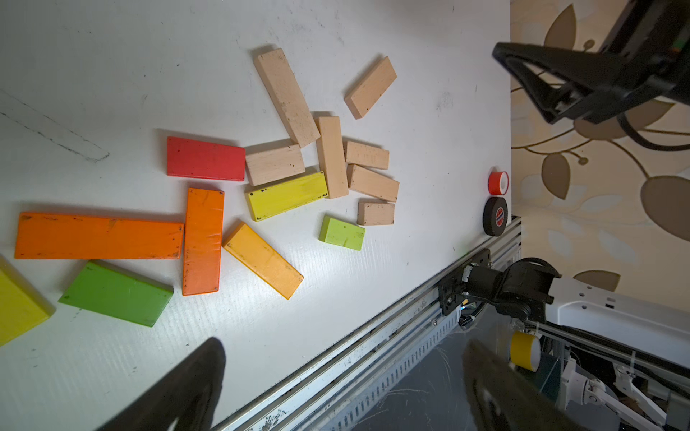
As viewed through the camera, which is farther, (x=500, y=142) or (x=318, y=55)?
(x=500, y=142)

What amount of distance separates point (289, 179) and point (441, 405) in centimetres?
53.1

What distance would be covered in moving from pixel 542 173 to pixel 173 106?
786mm

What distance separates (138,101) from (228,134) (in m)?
0.067

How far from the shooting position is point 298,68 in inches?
10.51

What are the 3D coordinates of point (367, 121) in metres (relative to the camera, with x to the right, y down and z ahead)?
(0.032, -0.119, 0.328)

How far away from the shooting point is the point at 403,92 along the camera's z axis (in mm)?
364

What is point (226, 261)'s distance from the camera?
0.778 ft

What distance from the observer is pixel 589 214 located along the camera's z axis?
574mm

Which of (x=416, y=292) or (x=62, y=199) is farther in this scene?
(x=416, y=292)

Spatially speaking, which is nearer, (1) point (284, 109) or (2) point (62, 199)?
(2) point (62, 199)

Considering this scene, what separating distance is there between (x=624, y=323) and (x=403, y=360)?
1.003 ft

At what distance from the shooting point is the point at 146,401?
64 millimetres

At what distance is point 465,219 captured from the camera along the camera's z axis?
0.504 m

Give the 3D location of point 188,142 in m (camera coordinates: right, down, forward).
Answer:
(-0.129, -0.057, 0.200)

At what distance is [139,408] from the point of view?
2.44 inches

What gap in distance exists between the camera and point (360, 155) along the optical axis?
1.022 ft
